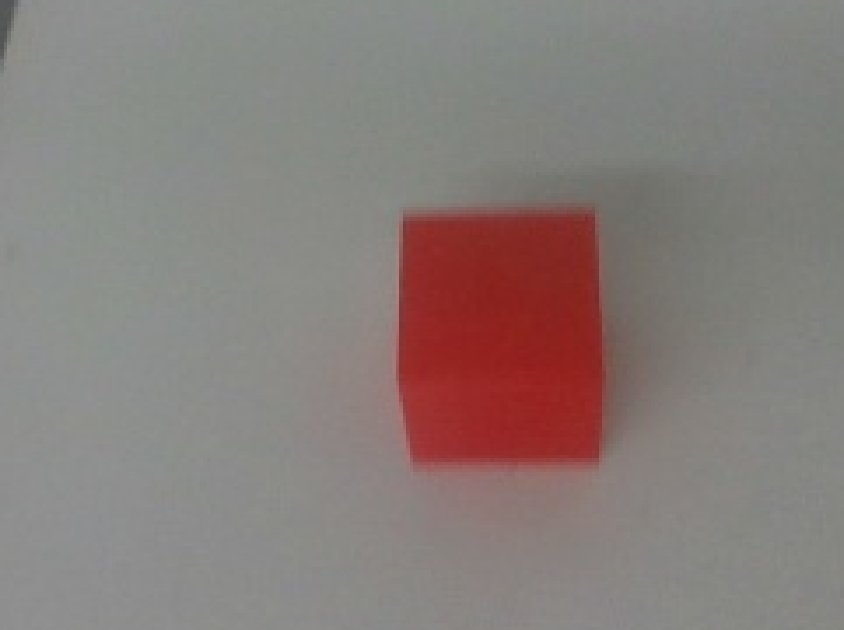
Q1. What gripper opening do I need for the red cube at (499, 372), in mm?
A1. About 48mm.

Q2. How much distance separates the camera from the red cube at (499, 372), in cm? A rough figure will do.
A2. 38cm.

